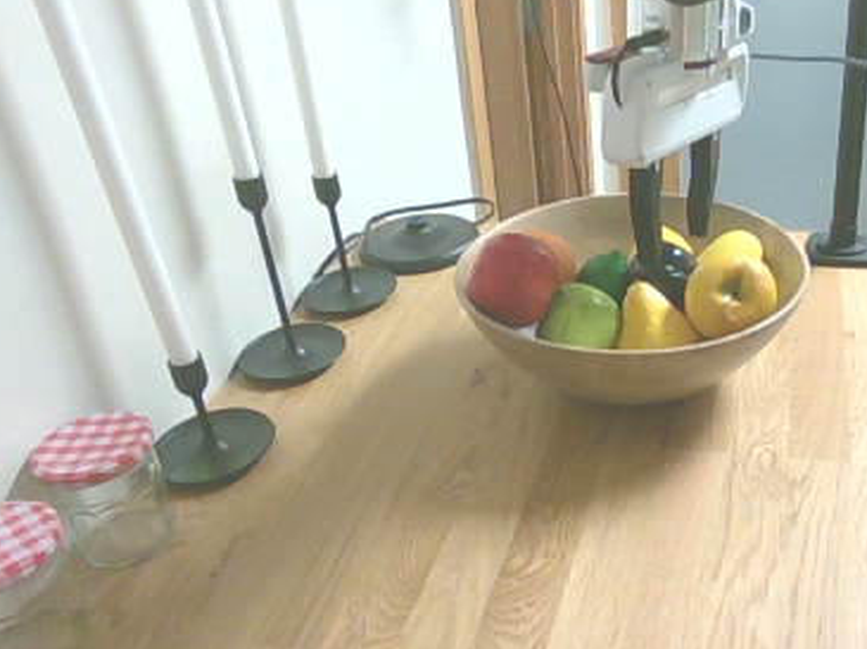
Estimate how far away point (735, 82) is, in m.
0.833
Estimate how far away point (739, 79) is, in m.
0.838
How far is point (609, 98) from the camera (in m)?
0.713
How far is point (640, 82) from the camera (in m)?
0.699
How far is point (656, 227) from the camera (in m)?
0.783
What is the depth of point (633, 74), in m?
0.703
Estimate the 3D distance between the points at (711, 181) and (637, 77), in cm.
18.0
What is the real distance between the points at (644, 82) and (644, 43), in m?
0.035
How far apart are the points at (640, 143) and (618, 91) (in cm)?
4.3
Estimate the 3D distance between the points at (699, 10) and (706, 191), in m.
0.182
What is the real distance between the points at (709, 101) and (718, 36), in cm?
7.3
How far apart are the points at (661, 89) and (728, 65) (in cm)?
12.0
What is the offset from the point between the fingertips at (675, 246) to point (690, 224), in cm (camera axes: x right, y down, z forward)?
1.7, -2.2, 3.0
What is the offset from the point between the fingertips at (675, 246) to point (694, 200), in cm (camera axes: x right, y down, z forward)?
2.0, -4.3, 1.8
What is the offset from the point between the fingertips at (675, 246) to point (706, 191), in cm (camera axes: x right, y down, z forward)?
2.9, -5.0, 0.8
